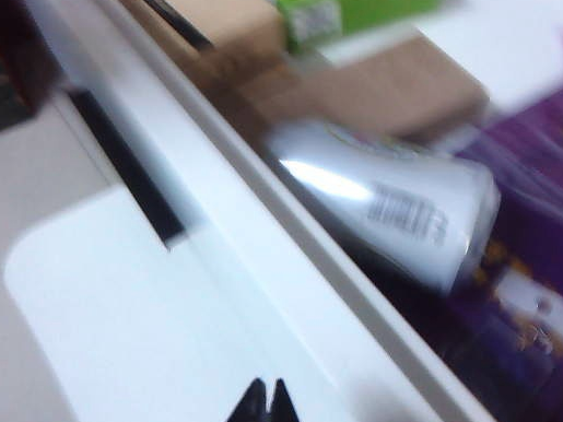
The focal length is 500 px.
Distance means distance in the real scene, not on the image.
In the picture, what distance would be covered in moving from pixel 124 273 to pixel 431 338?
0.607 feet

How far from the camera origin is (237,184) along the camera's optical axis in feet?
0.605

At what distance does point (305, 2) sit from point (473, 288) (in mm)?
254

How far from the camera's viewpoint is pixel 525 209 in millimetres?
289

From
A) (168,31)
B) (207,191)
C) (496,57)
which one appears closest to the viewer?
(207,191)

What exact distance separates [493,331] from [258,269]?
0.147 metres

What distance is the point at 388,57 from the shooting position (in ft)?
1.176

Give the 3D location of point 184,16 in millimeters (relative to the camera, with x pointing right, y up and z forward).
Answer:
(-68, 136, 349)

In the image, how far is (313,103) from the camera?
0.337 metres

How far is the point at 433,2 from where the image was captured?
0.429 meters

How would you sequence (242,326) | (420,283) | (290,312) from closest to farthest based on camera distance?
1. (290,312)
2. (420,283)
3. (242,326)

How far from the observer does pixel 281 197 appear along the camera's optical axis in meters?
0.199

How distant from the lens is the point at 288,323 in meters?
0.153

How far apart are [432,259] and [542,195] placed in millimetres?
117

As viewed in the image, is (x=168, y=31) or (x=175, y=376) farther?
(x=168, y=31)

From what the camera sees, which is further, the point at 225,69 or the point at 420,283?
the point at 225,69

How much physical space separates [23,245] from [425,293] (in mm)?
255

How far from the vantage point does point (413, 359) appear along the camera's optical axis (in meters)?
0.164

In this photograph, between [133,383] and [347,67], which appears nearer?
[133,383]

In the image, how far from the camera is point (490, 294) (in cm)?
25.9

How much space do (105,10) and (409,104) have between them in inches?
7.61

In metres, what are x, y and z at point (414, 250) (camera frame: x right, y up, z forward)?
(0.062, -0.019, 0.229)

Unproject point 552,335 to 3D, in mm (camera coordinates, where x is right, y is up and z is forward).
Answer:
(135, -62, 244)
